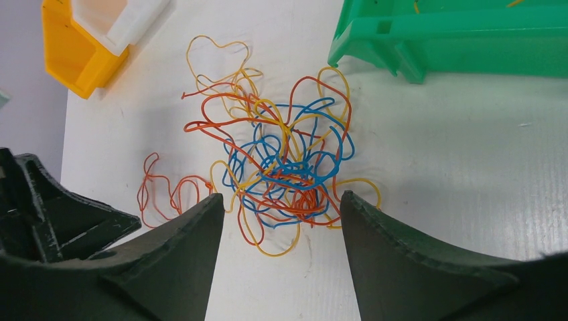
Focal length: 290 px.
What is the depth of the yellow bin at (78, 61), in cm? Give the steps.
Real size ≈ 14.8 cm
Edges: (43, 23), (109, 79)
Apparent size = √((109 - 43)² + (79 - 23)²) = 87 px
Distance from the camera = focal length × real size / apparent size = 290 × 14.8 / 87 = 49.3 cm
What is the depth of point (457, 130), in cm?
18.5
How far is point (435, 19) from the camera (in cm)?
12.3
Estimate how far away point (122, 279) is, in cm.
5.6
